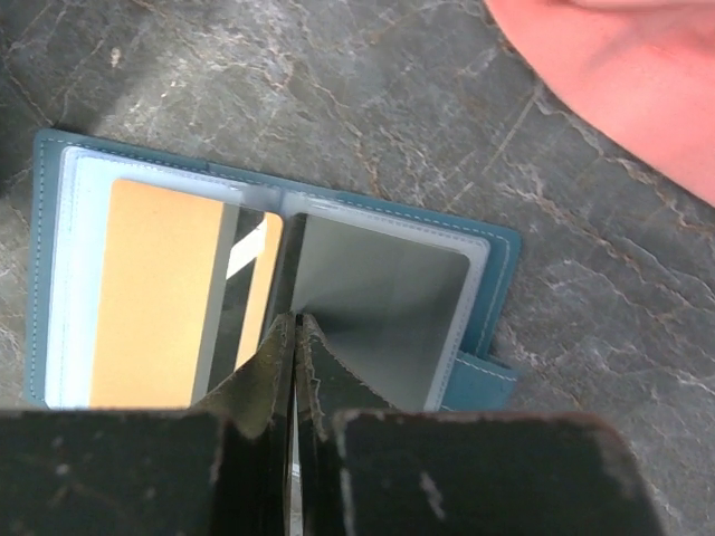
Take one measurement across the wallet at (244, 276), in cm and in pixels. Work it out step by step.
Physical size ≈ 16.3 cm
Opposite edges: (31, 268), (507, 286)
Apparent size = √((507 - 31)² + (286 - 268)²) = 476 px
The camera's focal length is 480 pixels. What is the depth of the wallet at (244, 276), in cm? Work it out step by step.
Depth = focal length × physical size / apparent size = 480 × 16.3 / 476 = 16.4 cm
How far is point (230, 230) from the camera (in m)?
0.15
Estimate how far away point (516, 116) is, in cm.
14.1
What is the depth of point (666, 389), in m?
0.16
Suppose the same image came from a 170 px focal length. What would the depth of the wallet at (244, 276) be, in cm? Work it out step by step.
Depth = focal length × physical size / apparent size = 170 × 16.3 / 476 = 5.8 cm
